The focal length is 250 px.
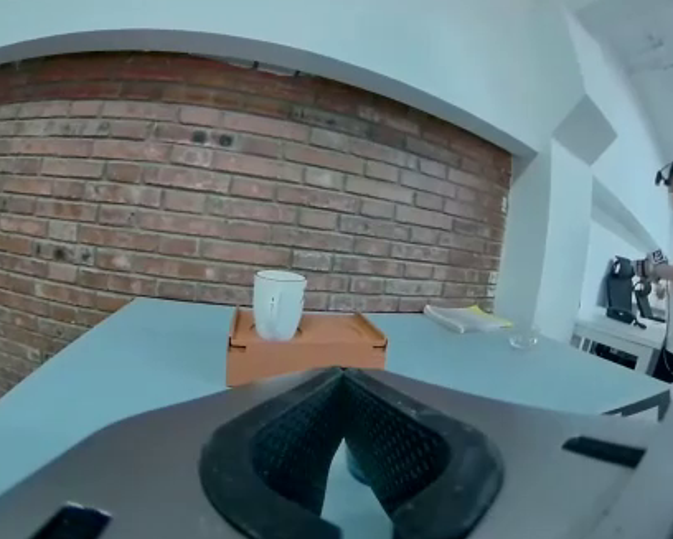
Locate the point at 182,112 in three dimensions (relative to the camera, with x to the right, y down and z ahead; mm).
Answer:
(-406, -405, 518)

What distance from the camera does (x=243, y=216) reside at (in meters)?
0.616

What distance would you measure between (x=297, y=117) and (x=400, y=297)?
0.625m

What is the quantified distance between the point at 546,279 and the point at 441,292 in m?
0.411

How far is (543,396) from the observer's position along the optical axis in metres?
0.355

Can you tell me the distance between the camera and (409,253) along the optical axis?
779mm

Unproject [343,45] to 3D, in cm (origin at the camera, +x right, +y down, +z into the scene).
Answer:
(1.9, -55.0, 47.7)

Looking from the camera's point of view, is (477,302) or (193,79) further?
(477,302)

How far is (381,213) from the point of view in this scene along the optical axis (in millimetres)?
728

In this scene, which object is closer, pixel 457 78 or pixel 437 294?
pixel 457 78

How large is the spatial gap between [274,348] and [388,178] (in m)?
0.595

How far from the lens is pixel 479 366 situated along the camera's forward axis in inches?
18.53

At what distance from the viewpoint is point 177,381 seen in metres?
0.306

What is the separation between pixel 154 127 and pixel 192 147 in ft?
0.406

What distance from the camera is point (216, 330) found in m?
0.489

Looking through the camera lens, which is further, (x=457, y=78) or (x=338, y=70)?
(x=457, y=78)

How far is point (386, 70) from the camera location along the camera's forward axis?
1.704ft
